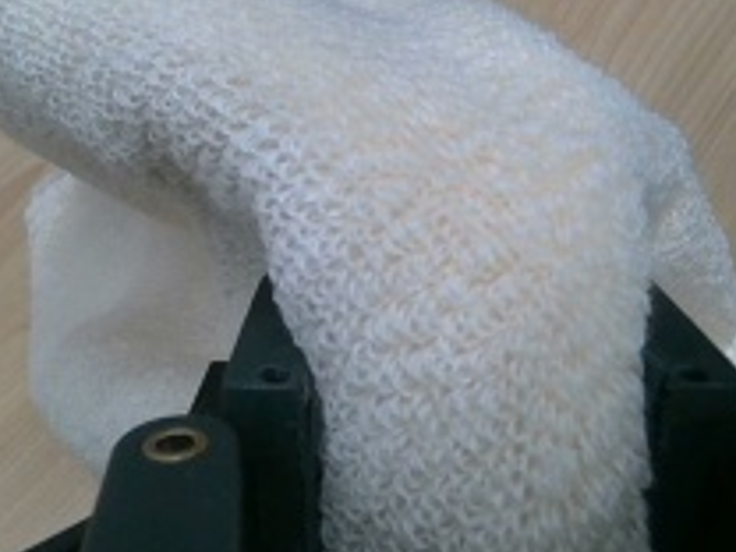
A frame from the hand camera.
(1) distance from camera to the cloth at (433, 256) (centimeters)? Use a full sentence.
Solution: The distance from the camera to the cloth at (433, 256) comes out to 8.1 cm.
(2) How far is point (571, 412) from me, looking through this camera (centimeters)? Tell me briefly.
Solution: Point (571, 412) has a depth from the camera of 7.7 cm.
(3) depth from camera for point (352, 433)
(in centimeters) Tell me briefly.
Solution: Point (352, 433) lies at roughly 7.8 cm from the camera.
